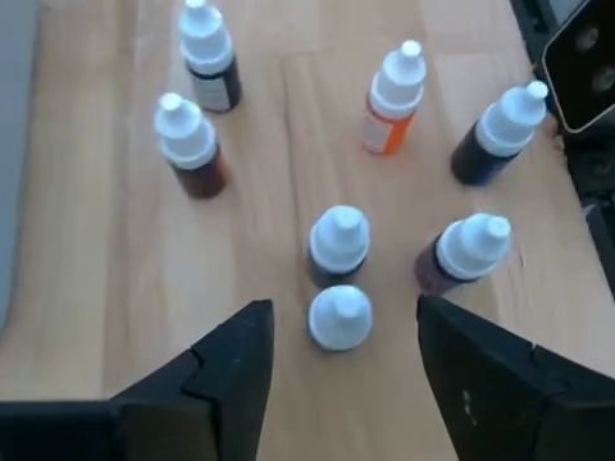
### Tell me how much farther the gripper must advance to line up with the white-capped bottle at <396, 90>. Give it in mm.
approx. 46 millimetres

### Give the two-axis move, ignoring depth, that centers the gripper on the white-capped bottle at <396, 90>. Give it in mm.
right: 20 millimetres; up: 54 millimetres

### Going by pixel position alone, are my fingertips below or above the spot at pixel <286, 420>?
above

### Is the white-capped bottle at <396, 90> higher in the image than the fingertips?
yes

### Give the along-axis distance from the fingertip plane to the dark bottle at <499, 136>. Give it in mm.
approx. 42 millimetres

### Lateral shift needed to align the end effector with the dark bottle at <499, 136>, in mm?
right: 53 millimetres

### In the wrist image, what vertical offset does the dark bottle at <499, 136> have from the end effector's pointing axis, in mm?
up: 40 millimetres

